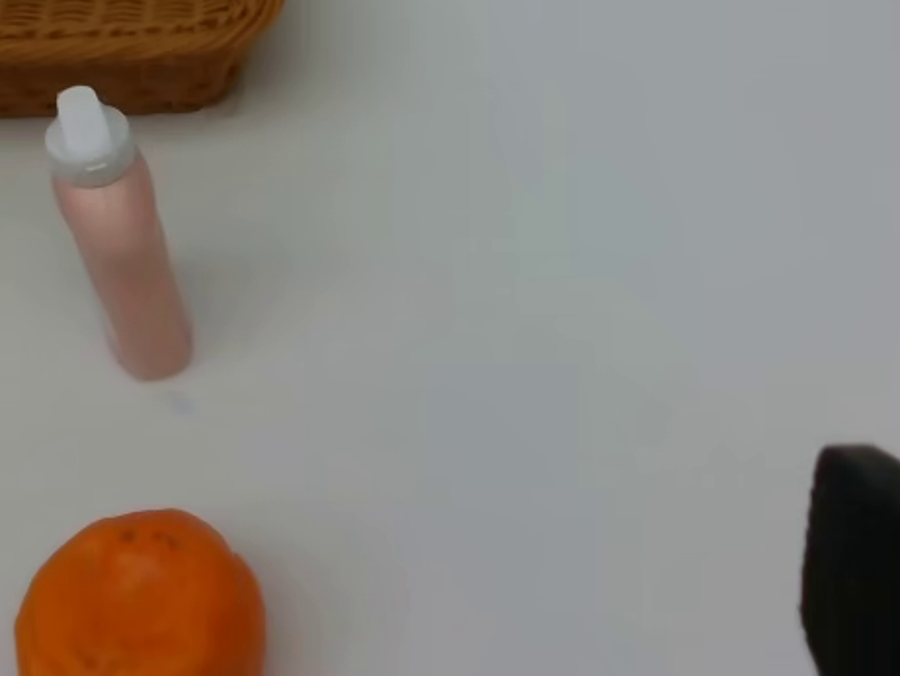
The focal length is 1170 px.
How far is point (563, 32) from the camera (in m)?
0.574
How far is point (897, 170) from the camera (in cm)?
49.7
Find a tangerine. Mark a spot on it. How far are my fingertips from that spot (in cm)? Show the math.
Where the fingertips would meet: at (370, 517), depth: about 12.0 cm
Tangerine: at (139, 594), depth: about 33.9 cm
Forward = object depth - fingertip depth = 33.9 - 12.0 = 21.9 cm
Right of the fingertips: about -5.8 cm
Down from the fingertips: about 7.8 cm
Straight-line distance = sqrt(forward^2 + right^2 + down^2) = sqrt(21.9^2 + (-5.8)^2 + 7.8^2) = 24.0 cm
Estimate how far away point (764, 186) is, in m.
0.497
